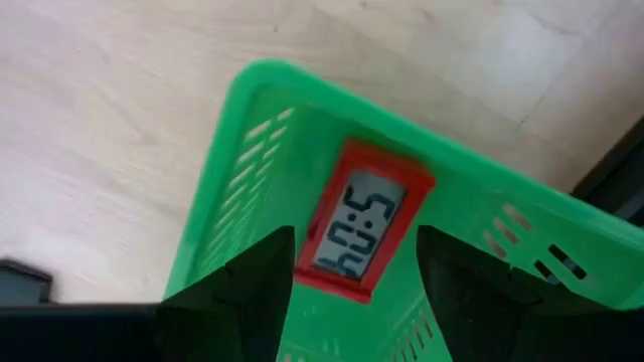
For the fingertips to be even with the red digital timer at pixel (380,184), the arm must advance 0.015 meters.
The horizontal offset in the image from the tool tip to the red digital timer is 0.010 meters to the right.
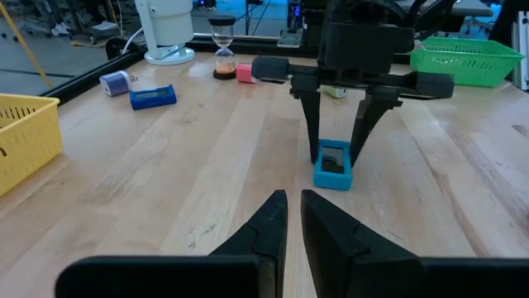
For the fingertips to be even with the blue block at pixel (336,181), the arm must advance 0.128 meters.
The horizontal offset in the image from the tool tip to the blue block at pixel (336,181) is 0.055 meters to the right.
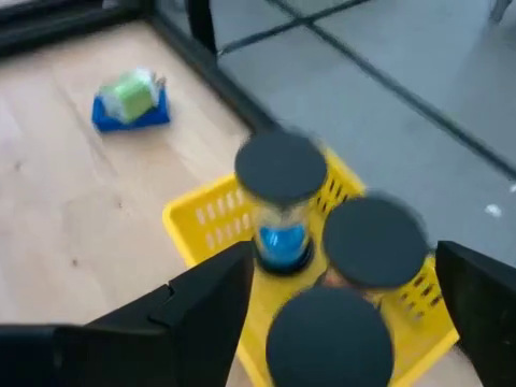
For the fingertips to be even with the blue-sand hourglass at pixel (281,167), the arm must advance 0.068 meters.
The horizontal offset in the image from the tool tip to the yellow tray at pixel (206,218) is 0.077 meters to the left.
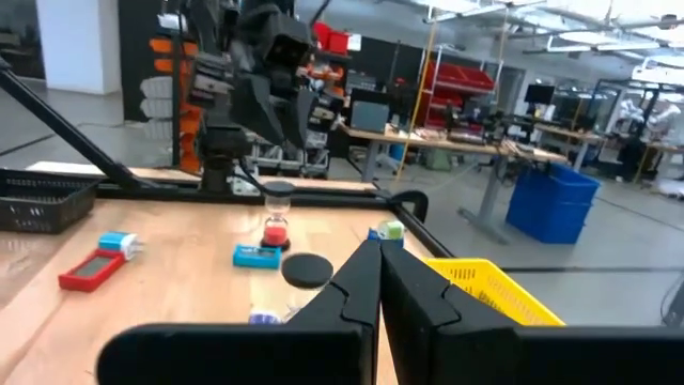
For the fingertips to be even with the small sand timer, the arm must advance 0.386 meters.
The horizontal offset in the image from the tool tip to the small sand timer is 0.107 meters to the left.
